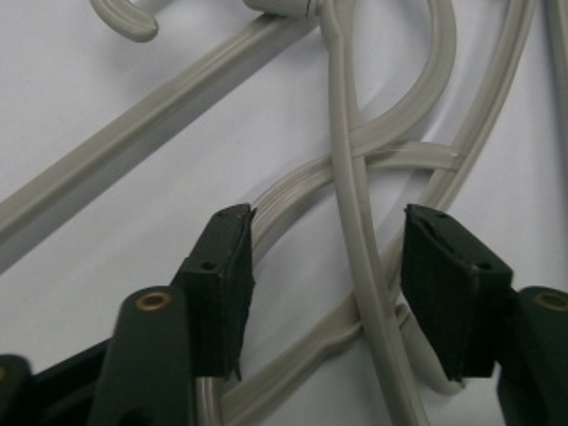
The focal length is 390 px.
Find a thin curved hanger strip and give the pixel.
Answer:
(352,190)

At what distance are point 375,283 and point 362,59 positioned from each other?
0.097 m

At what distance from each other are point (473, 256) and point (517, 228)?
77 mm

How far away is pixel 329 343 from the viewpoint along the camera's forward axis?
0.115 meters

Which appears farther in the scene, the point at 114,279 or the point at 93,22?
the point at 93,22

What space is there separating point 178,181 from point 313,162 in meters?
0.048

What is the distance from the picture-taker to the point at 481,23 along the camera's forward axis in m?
0.166

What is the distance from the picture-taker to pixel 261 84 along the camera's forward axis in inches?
5.94

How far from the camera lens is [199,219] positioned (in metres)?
0.131

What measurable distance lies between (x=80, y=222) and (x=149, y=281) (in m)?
0.032

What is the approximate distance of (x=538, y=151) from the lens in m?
0.145

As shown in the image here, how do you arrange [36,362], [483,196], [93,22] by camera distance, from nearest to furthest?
[36,362] → [483,196] → [93,22]

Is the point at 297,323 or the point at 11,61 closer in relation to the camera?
the point at 297,323

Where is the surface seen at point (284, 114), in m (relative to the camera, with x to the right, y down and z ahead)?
(0.000, -0.037, 0.147)

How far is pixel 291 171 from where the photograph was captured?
0.137 meters

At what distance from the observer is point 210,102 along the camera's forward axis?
147 millimetres

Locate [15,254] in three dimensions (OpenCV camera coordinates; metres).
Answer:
(-0.087, 0.014, 0.125)

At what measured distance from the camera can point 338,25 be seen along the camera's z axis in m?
0.152
